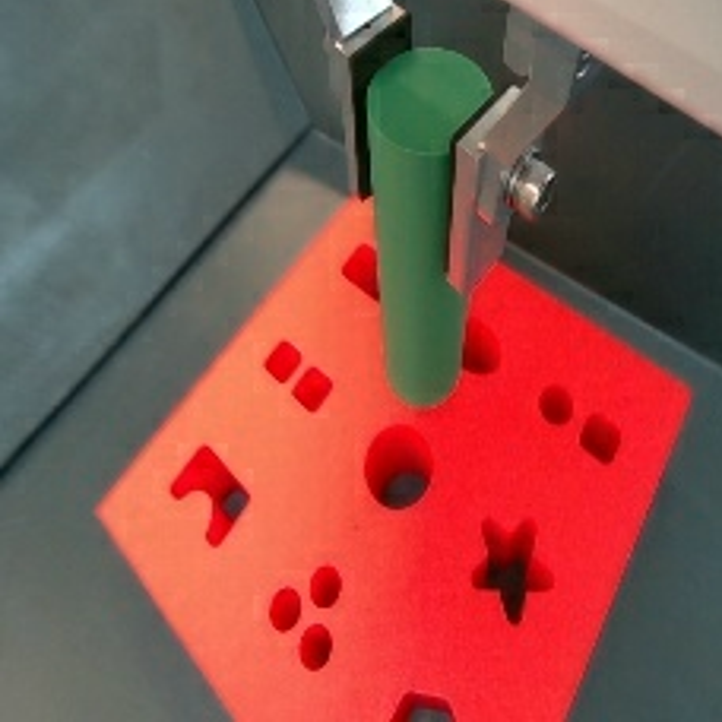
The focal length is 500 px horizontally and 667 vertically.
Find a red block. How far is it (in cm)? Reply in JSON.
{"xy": [318, 543], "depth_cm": 24.4}
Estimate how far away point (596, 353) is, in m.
0.275
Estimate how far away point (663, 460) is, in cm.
24.5
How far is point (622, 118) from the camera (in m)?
0.293
